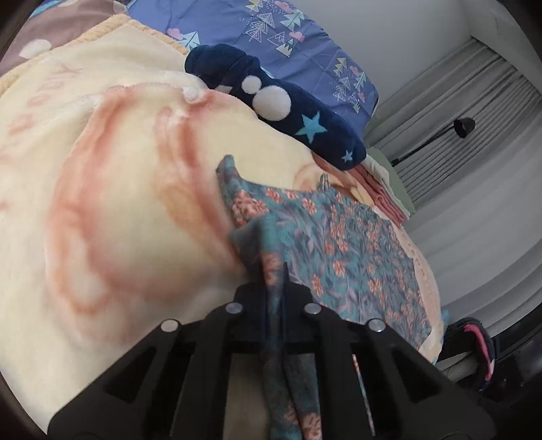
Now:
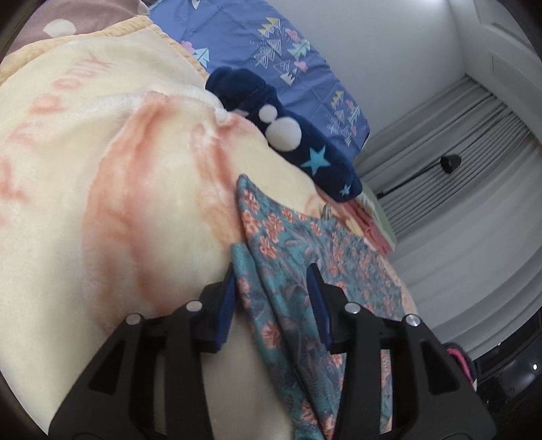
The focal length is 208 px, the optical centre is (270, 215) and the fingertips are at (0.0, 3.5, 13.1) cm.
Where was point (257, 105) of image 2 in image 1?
[239, 78]
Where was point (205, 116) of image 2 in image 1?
[172, 98]
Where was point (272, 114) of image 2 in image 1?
[255, 85]
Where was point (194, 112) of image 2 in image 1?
[158, 96]
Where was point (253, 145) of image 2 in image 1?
[232, 118]
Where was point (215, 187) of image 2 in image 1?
[176, 165]
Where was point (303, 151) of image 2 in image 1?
[295, 118]
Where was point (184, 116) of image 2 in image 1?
[147, 103]
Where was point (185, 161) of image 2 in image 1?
[145, 145]
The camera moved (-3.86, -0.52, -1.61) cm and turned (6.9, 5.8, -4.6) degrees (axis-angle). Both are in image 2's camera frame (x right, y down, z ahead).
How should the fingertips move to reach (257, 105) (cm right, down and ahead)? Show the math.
In image 1: (239, 78)
Lens distortion: too large to triangulate
Depth ≈ 29.6 cm
Right of the camera ≈ -2.1 cm
Down from the camera ≈ -17.4 cm
From the fingertips = (right, down, depth) - fingertips = (-2.1, -17.4, 29.6) - (0.0, 3.5, 13.1) = (-2.1, -20.9, 16.5) cm
Between the fingers? no
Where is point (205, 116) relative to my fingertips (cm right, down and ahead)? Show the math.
In image 1: (172, 98)
Lens distortion: too large to triangulate
Depth ≈ 17.9 cm
Right of the camera ≈ -6.4 cm
Down from the camera ≈ -9.7 cm
From the fingertips = (right, down, depth) - fingertips = (-6.4, -9.7, 17.9) - (0.0, 3.5, 13.1) = (-6.4, -13.2, 4.8) cm
Between the fingers? no
